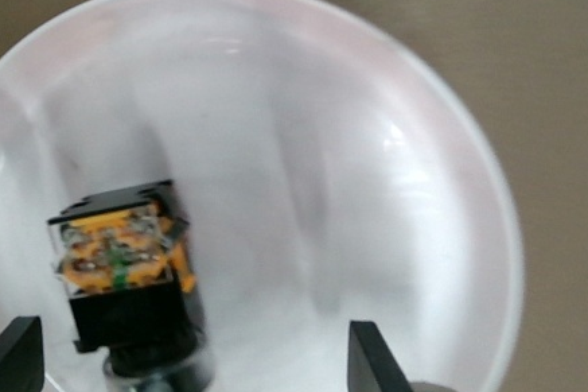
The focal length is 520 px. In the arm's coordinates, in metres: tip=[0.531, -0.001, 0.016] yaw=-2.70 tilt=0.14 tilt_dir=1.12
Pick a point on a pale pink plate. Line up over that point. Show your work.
Pale pink plate: at (339, 156)
Going straight down, the gripper lands at: (200, 333)
Offset right in the image ≈ 0.043 m
Offset up in the image ≈ 0.055 m
Image right, in the arm's axes = (cos(yaw), sin(yaw)) = (cos(-2.70), sin(-2.70)) = (-0.904, -0.427)
Image up, in the arm's axes = (-sin(yaw), cos(yaw)) = (0.427, -0.904)
Move = offset right × image right + offset up × image up = 0.043 × (-0.904, -0.427) + 0.055 × (0.427, -0.904) = (-0.015, -0.068) m
Goal = tip + move = (0.531, -0.001) + (-0.015, -0.068) = (0.516, -0.069) m
Distance to move = √((-0.015)² + (-0.068)²) = 0.070 m
Lined up before the move (within 0.02 m)? 0.070 ≥ 0.02, so no
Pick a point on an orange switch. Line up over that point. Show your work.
Orange switch: at (125, 278)
Going straight down, the gripper lands at: (200, 333)
Offset right in the image ≈ -0.020 m
Offset up in the image ≈ 0.023 m
Image right, in the arm's axes = (cos(yaw), sin(yaw)) = (cos(-2.70), sin(-2.70)) = (-0.904, -0.427)
Image up, in the arm's axes = (-sin(yaw), cos(yaw)) = (0.427, -0.904)
Move = offset right × image right + offset up × image up = -0.020 × (-0.904, -0.427) + 0.023 × (0.427, -0.904) = (0.028, -0.012) m
Goal = tip + move = (0.531, -0.001) + (0.028, -0.012) = (0.559, -0.013) m
Distance to move = √(0.028² + (-0.012)²) = 0.030 m
Lined up before the move (within 0.02 m)? 0.030 ≥ 0.02, so no
